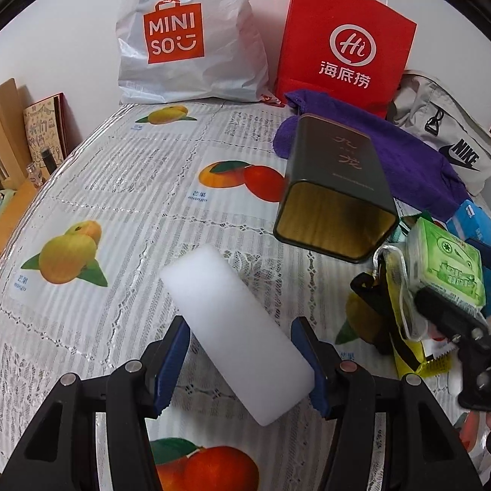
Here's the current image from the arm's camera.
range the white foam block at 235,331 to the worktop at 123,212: 151 mm.
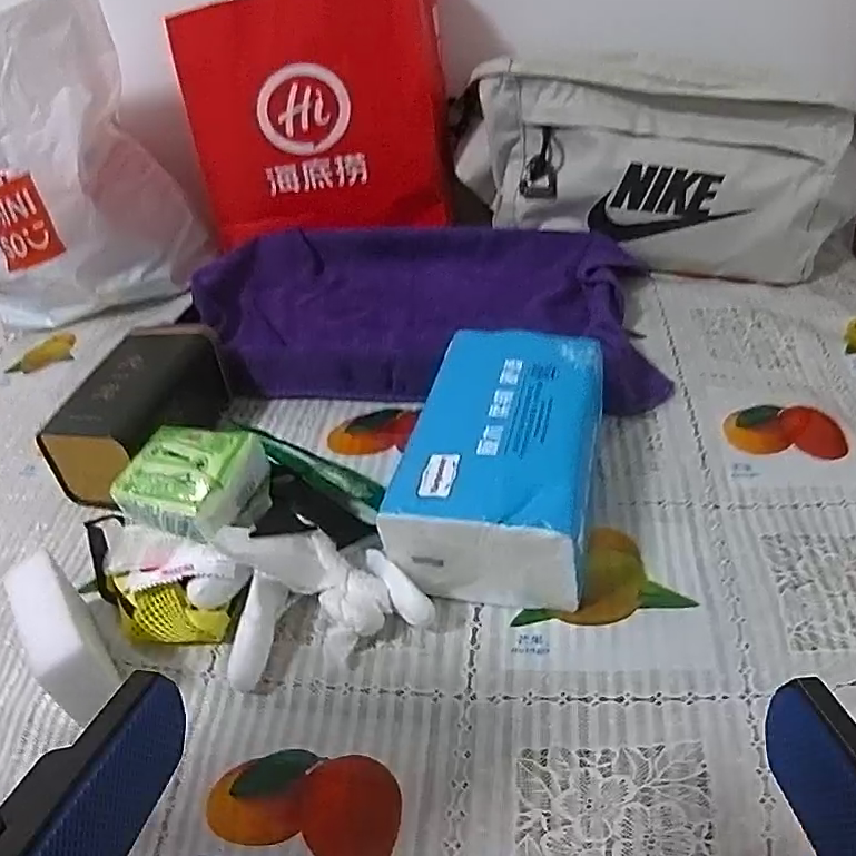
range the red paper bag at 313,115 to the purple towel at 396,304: 196 mm.
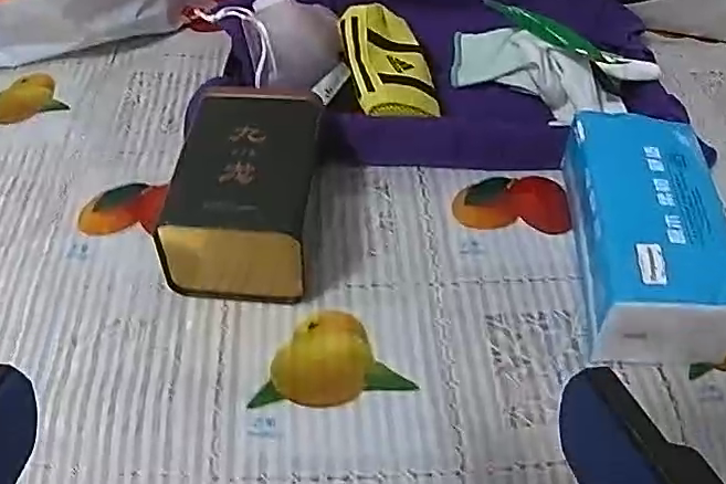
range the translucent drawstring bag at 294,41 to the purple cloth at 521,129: 172 mm.
